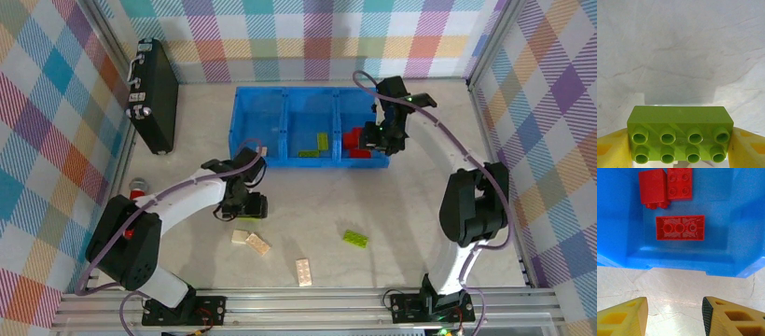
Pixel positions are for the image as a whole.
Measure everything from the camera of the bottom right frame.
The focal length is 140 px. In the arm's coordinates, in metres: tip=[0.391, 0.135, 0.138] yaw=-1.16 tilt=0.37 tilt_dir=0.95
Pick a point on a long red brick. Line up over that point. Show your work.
Long red brick: at (680, 228)
Spot straight below the gripper: (690, 263)
Gap right in the image ≈ -0.010 m
Gap up in the image ≈ 0.054 m
Image right, in the arm's axes = (cos(yaw), sin(yaw)) = (cos(-1.16), sin(-1.16)) = (0.399, -0.917)
Image up, in the arm's axes = (-sin(yaw), cos(yaw)) = (0.917, 0.399)
Move = gap right × image right + gap up × image up = -0.010 × (0.399, -0.917) + 0.054 × (0.917, 0.399) = (0.046, 0.031) m
New position = tip + move = (0.391, 0.135) + (0.046, 0.031) = (0.437, 0.166) m
Distance to move = √(0.046² + 0.031²) = 0.055 m
Lined up already (within 0.02 m)? 0.055 ≥ 0.02, so no
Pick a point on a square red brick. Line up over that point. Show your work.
Square red brick: at (679, 183)
Spot straight below the gripper: (690, 263)
Gap right in the image ≈ -0.010 m
Gap up in the image ≈ 0.109 m
Image right, in the arm's axes = (cos(yaw), sin(yaw)) = (cos(-1.16), sin(-1.16)) = (0.399, -0.917)
Image up, in the arm's axes = (-sin(yaw), cos(yaw)) = (0.917, 0.399)
Move = gap right × image right + gap up × image up = -0.010 × (0.399, -0.917) + 0.109 × (0.917, 0.399) = (0.096, 0.053) m
New position = tip + move = (0.391, 0.135) + (0.096, 0.053) = (0.487, 0.188) m
Distance to move = √(0.096² + 0.053²) = 0.110 m
Lined up already (within 0.02 m)? 0.110 ≥ 0.02, so no
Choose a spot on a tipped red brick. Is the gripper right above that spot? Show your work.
Tipped red brick: at (653, 187)
Spot straight below the gripper: (690, 263)
Gap right in the image ≈ -0.043 m
Gap up in the image ≈ 0.105 m
Image right, in the arm's axes = (cos(yaw), sin(yaw)) = (cos(-1.16), sin(-1.16)) = (0.399, -0.917)
Image up, in the arm's axes = (-sin(yaw), cos(yaw)) = (0.917, 0.399)
Move = gap right × image right + gap up × image up = -0.043 × (0.399, -0.917) + 0.105 × (0.917, 0.399) = (0.079, 0.081) m
New position = tip + move = (0.391, 0.135) + (0.079, 0.081) = (0.470, 0.216) m
Distance to move = √(0.079² + 0.081²) = 0.113 m
Lined up (within 0.02 m)? 0.113 ≥ 0.02, so no
